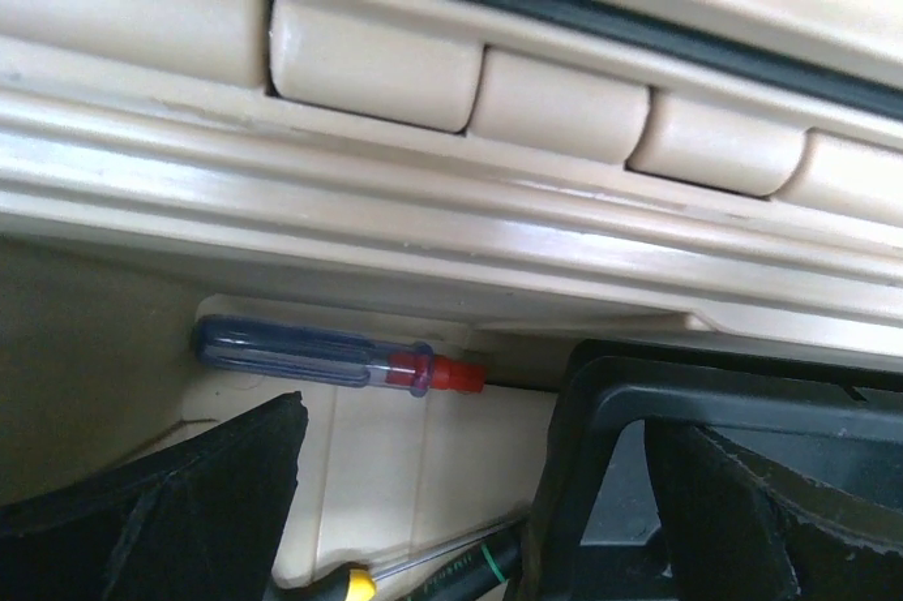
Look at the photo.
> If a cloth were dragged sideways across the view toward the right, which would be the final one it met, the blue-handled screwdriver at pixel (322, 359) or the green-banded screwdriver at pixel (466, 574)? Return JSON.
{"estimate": "the green-banded screwdriver"}
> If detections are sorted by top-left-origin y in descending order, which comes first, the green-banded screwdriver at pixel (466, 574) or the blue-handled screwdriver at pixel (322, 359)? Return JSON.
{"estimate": "the green-banded screwdriver"}
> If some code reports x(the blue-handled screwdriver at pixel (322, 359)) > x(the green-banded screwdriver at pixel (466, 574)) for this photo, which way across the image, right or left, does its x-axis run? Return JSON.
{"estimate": "left"}
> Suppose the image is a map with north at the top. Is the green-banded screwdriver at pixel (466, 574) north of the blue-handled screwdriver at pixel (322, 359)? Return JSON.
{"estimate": "no"}
